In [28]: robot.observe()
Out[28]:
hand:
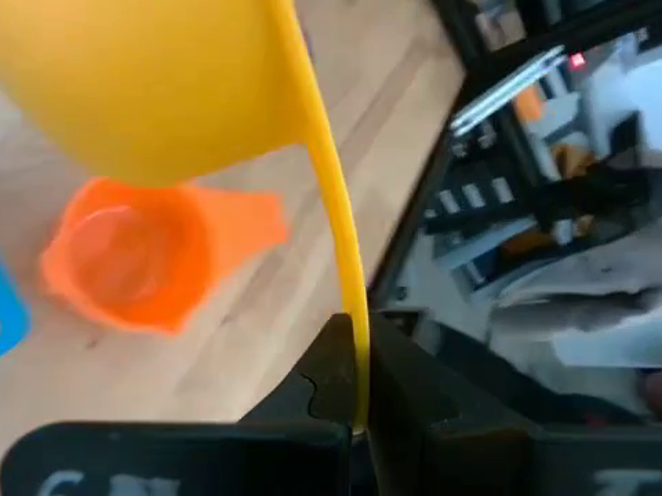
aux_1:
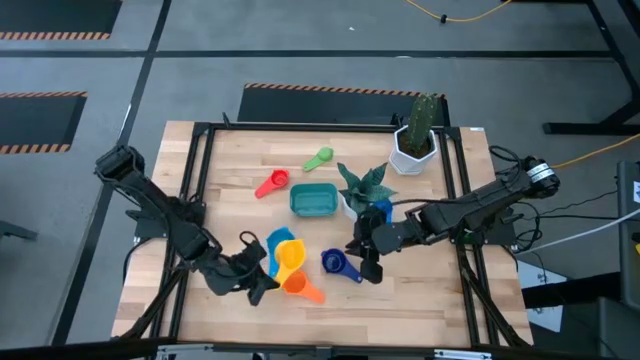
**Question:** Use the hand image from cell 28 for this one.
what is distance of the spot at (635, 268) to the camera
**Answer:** I'd say 1041 millimeters.

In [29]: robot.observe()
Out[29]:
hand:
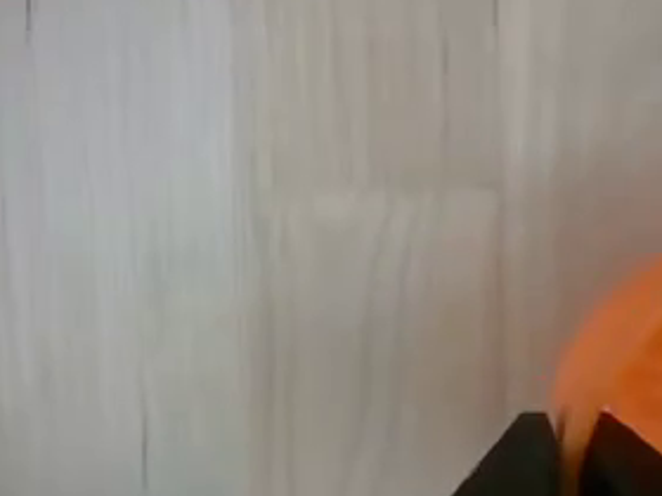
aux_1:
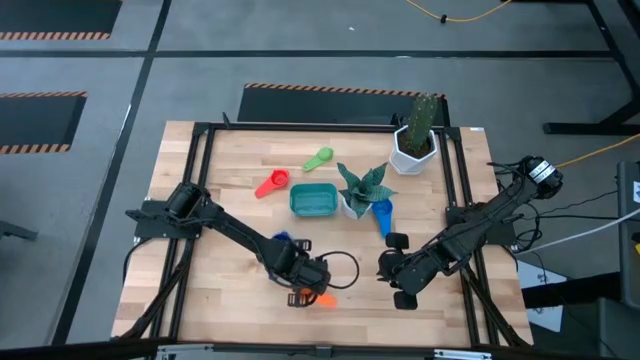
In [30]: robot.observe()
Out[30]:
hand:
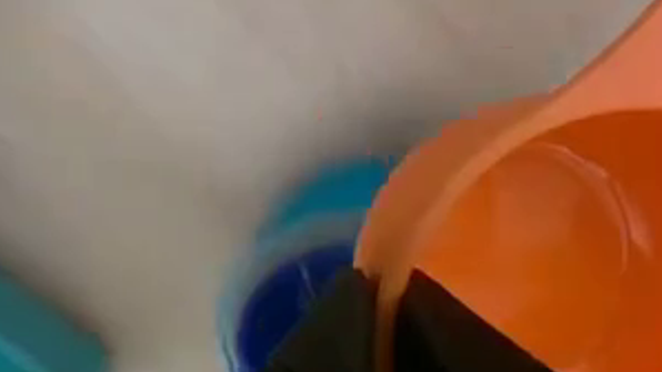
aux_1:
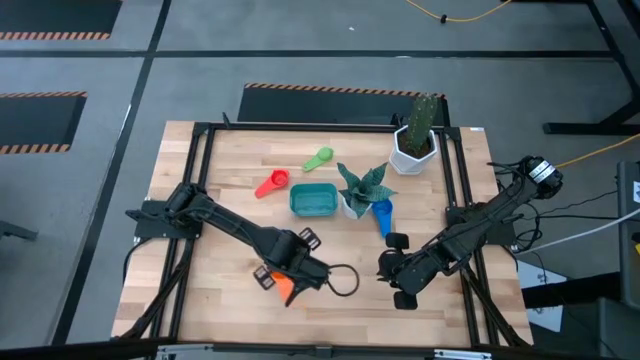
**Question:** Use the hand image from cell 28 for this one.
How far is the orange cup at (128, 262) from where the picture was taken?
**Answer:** Depth: 226 millimeters.

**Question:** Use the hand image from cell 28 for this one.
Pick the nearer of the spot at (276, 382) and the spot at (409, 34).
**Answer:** The spot at (276, 382) is closest.

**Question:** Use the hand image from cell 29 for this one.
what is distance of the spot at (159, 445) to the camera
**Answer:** That's 151 millimeters.

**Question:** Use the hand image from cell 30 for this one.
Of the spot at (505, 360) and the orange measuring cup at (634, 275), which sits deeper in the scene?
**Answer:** Probably the orange measuring cup at (634, 275).

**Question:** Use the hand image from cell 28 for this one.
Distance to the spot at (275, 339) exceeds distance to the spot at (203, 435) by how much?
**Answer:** Depth difference is 268 millimeters.

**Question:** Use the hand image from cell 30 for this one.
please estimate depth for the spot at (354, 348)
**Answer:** Somewhere near 78 millimeters.

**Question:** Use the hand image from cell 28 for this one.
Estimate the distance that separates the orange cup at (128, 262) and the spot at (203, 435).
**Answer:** ~214 millimeters

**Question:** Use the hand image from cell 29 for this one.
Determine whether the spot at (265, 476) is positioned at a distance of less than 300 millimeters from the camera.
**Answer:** Yes.

